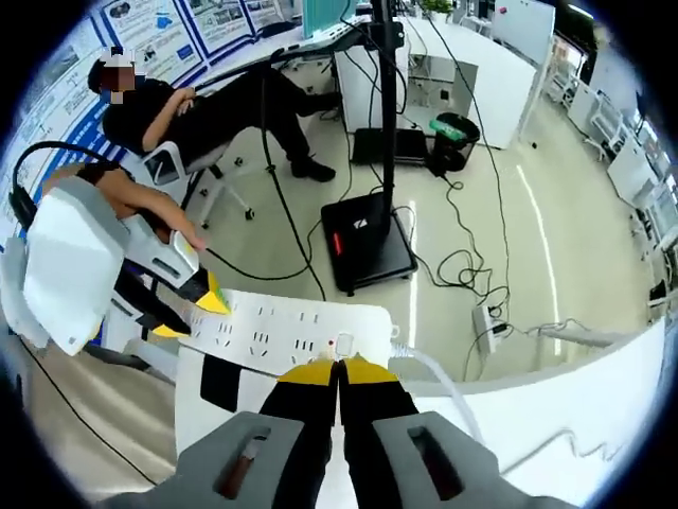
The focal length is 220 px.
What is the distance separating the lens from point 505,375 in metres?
0.667

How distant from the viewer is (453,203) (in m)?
1.058

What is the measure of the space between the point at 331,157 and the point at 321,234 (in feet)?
1.878

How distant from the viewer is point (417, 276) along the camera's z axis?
3.075 ft

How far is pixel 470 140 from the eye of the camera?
889 millimetres

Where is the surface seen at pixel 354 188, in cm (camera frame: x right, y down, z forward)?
(8.8, -38.4, 119.4)

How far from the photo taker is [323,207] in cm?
107.2

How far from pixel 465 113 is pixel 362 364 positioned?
159.5 cm

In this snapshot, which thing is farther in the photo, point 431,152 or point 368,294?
point 431,152

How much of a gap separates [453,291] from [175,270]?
985mm

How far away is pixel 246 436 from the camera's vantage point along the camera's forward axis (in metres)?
0.046

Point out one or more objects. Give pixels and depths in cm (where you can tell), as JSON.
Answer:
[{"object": "small switch", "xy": [344, 343], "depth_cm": 16.9}, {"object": "power strip", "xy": [287, 323], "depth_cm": 18.2}, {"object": "white cable", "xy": [439, 371]}]

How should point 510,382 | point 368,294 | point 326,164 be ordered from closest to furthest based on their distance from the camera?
point 510,382 → point 368,294 → point 326,164

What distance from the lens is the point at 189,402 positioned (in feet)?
0.556

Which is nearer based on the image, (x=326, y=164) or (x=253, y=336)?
(x=253, y=336)

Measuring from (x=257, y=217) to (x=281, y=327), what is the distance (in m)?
1.156

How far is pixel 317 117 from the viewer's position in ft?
5.167

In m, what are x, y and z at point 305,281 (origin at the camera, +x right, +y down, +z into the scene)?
(-0.155, 0.113, 1.040)
